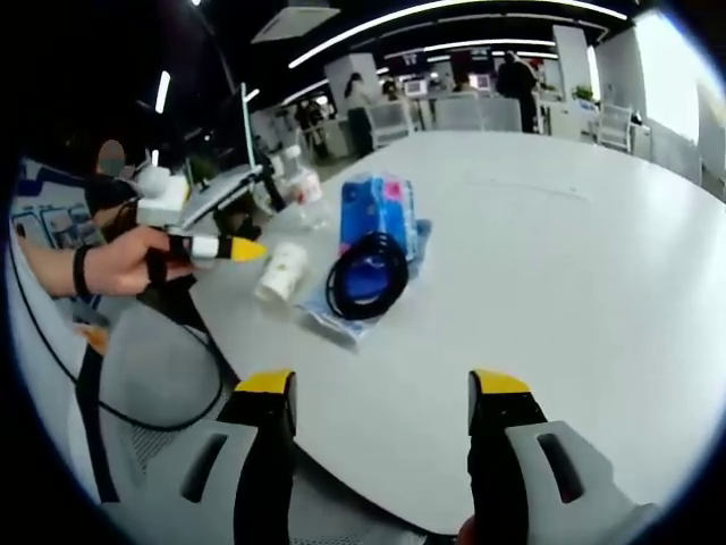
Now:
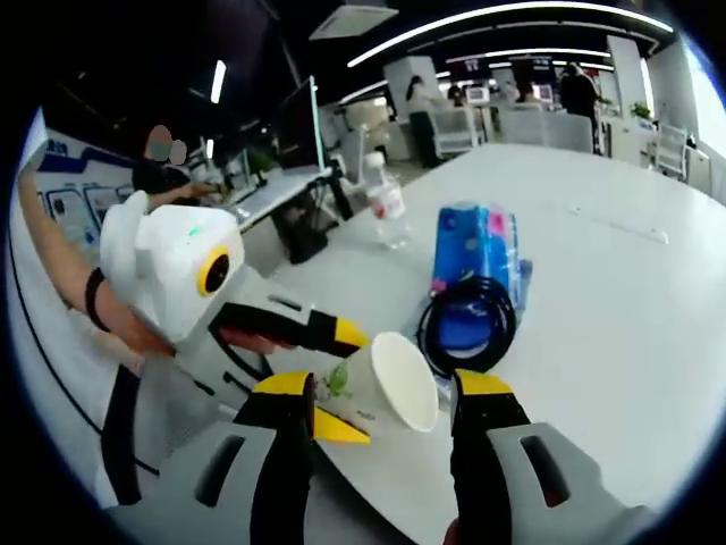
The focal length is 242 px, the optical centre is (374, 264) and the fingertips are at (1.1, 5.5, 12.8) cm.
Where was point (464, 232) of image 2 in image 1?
[363, 200]
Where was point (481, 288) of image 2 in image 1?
[379, 244]
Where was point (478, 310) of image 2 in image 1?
[376, 263]
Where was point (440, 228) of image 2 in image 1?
[344, 201]
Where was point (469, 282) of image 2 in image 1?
[367, 239]
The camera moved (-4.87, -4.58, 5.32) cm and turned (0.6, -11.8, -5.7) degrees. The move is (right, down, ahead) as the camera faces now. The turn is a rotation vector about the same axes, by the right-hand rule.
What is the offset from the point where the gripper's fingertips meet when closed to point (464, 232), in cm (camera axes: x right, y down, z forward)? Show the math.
Match in image 1: (363, 200)
Lens distortion: too large to triangulate
Depth ≈ 28.8 cm
Right of the camera ≈ 11.3 cm
Down from the camera ≈ -4.1 cm
Offset = (right, down, depth) - fingertips = (11.3, -4.1, 28.8) - (1.1, 5.5, 12.8) = (10.2, -9.6, 16.0) cm
Between the fingers? no
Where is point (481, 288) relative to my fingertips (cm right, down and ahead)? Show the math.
Match in image 1: (379, 244)
Lens distortion: too large to triangulate
Depth ≈ 24.7 cm
Right of the camera ≈ 11.8 cm
Down from the camera ≈ 2.7 cm
Offset = (right, down, depth) - fingertips = (11.8, 2.7, 24.7) - (1.1, 5.5, 12.8) = (10.7, -2.8, 11.9) cm
Between the fingers? no
